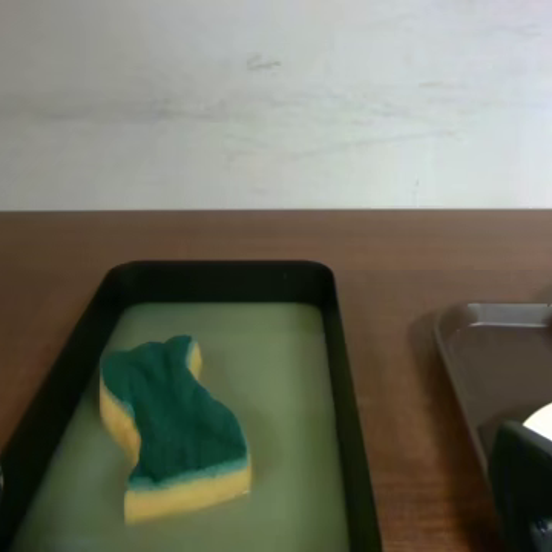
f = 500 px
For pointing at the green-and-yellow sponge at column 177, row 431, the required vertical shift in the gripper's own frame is down.
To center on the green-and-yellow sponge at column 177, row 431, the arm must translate left.
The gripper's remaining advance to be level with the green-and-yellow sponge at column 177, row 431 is 5.4 in.
